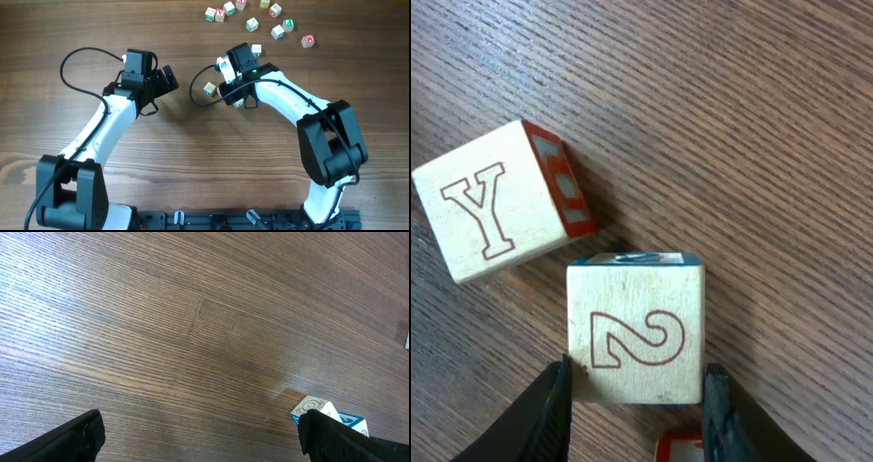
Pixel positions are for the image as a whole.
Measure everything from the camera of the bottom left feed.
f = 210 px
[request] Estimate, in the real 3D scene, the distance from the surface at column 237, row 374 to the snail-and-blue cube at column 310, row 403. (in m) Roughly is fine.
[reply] 0.09
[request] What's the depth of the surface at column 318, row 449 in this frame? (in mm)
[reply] 83
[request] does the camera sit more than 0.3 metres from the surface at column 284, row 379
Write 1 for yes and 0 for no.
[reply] 0
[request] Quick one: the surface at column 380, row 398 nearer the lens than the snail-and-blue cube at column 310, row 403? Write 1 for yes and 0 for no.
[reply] 0
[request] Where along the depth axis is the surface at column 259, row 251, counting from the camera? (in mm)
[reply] 215
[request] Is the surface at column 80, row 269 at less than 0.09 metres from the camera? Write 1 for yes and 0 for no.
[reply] 0
